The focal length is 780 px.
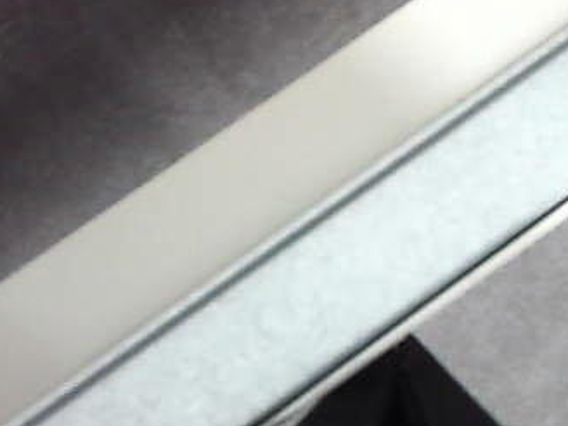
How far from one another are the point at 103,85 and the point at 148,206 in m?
0.144

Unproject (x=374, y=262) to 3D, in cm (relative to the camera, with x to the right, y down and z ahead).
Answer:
(1.3, 0.7, 11.2)

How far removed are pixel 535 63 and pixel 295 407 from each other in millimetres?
61

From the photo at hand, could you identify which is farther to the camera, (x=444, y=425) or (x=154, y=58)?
(x=154, y=58)

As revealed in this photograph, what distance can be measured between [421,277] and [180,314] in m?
0.036

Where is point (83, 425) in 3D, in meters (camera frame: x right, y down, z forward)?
(-0.028, 0.030, 0.119)

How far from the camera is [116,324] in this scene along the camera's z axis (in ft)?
0.442

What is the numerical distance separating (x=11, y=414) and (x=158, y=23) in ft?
0.552

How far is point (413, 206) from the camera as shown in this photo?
4.42 inches

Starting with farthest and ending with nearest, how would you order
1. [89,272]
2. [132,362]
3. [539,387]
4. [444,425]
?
[539,387] → [89,272] → [132,362] → [444,425]

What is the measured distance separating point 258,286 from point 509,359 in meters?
0.175

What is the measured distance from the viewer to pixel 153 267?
0.136 meters

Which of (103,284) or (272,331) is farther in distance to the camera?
(103,284)

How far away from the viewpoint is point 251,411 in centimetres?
11.1

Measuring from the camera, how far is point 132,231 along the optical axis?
0.139 metres

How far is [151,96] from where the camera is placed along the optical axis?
27.1 centimetres

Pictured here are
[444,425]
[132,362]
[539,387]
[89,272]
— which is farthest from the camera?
[539,387]

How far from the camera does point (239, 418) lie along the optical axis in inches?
4.37

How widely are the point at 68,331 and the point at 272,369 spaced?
1.66 inches

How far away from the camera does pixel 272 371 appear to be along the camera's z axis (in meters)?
0.112

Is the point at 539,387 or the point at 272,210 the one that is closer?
the point at 272,210

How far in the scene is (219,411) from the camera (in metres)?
0.112

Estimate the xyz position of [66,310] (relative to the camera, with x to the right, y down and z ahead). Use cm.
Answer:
(-3.6, 1.6, 13.8)
